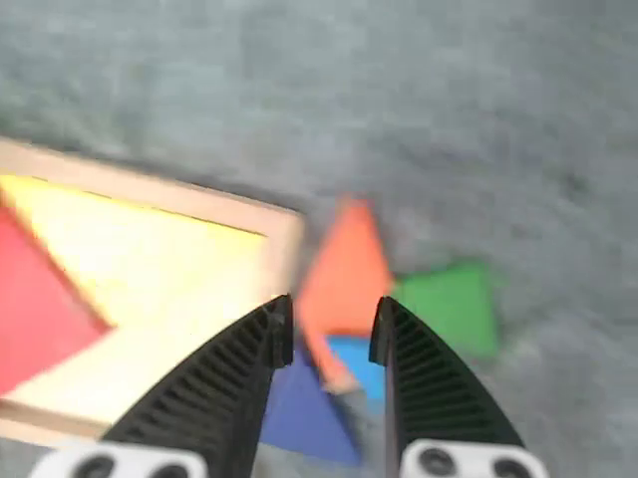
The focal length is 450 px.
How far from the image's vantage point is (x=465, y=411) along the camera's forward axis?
0.278 feet

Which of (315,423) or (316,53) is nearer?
(316,53)

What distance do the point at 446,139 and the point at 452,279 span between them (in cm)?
5.2

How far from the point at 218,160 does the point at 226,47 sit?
0.039m

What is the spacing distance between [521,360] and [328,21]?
5.95 inches

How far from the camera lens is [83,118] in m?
0.162

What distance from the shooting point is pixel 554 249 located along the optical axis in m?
0.173

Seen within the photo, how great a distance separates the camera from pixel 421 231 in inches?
6.74

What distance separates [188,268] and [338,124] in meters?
0.076

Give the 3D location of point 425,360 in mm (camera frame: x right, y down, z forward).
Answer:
(24, 28, 100)

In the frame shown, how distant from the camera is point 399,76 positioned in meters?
0.156

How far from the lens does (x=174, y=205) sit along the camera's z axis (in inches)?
6.36

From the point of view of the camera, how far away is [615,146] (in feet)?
0.531

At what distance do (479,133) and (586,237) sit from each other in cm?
5.8

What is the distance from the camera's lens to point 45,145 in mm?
164

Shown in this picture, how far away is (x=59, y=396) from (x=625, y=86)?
0.246 m

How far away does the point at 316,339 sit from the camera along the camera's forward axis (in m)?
0.177

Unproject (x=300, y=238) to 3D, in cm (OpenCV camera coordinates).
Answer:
(-0.5, 0.2, 17.1)

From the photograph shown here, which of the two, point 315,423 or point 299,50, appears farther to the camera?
point 315,423

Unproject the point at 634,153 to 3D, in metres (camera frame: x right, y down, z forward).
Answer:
(0.115, -0.029, 0.162)
